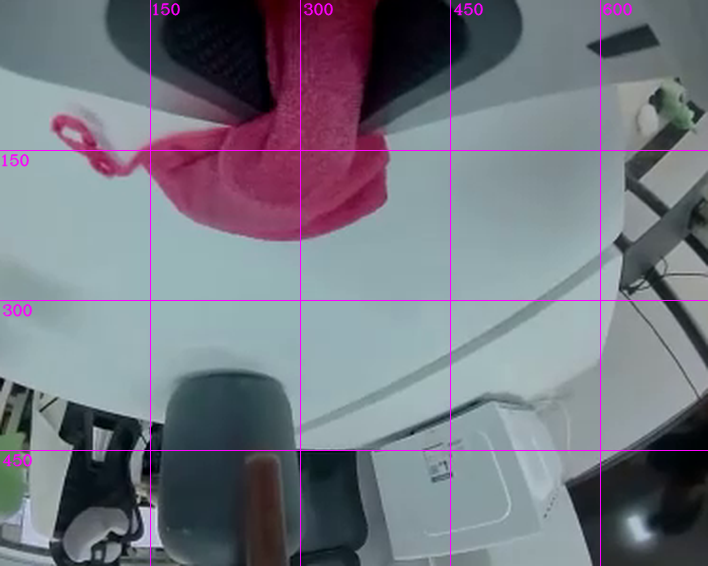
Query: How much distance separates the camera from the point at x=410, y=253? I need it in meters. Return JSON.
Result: {"value_m": 0.194}
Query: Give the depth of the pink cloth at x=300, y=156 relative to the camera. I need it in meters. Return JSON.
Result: {"value_m": 0.090}
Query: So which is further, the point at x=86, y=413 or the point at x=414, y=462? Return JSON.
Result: {"value": "point at x=86, y=413"}
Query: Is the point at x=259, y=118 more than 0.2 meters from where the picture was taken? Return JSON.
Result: {"value": false}
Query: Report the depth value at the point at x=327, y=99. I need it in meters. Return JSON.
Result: {"value_m": 0.083}
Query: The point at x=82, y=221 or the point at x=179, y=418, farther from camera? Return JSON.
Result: {"value": "point at x=179, y=418"}
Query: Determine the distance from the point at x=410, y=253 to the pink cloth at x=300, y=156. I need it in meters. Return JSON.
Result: {"value_m": 0.120}
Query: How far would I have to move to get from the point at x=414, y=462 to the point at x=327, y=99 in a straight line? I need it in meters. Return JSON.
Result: {"value_m": 0.632}
